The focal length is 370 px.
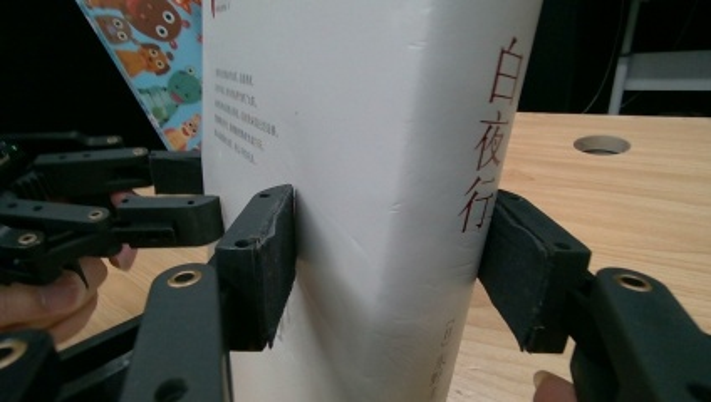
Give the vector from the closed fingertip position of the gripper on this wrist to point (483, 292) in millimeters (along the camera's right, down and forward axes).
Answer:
(77, 55, 130)

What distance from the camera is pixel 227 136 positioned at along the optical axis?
167 mm

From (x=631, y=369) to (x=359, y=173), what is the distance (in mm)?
56

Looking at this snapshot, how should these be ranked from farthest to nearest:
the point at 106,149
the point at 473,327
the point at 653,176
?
the point at 653,176 → the point at 473,327 → the point at 106,149

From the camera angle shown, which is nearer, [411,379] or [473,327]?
[411,379]

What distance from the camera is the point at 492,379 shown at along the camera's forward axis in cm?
19.1

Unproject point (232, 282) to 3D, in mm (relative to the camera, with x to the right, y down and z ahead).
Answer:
(-24, 16, 70)

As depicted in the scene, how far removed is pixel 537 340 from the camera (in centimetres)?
7.7

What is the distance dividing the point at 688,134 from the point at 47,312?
52.4 centimetres

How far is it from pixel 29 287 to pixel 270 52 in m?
0.144

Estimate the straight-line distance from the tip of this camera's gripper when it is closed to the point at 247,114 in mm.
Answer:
70

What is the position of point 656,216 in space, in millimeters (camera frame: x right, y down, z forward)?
(227, 12, 272)

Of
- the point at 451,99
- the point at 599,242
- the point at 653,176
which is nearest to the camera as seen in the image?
the point at 451,99

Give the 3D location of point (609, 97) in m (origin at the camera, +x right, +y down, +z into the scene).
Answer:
(1.157, -0.468, 1.642)

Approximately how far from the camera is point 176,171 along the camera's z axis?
191 millimetres

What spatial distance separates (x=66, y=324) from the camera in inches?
7.16

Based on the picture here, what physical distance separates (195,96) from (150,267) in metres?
0.169

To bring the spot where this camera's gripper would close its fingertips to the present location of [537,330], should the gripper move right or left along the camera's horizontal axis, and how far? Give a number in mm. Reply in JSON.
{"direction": "right", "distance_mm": 30}

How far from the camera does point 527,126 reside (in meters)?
0.450

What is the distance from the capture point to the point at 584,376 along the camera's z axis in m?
0.070

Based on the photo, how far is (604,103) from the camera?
1.661 meters

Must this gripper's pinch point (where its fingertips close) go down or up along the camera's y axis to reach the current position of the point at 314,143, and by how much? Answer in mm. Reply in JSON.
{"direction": "up", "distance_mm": 21}

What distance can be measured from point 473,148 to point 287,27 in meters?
0.060

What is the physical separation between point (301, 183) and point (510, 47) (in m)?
0.057

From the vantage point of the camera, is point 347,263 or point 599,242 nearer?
point 347,263

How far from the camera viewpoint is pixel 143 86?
317 millimetres

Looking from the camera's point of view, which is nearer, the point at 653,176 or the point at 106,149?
the point at 106,149
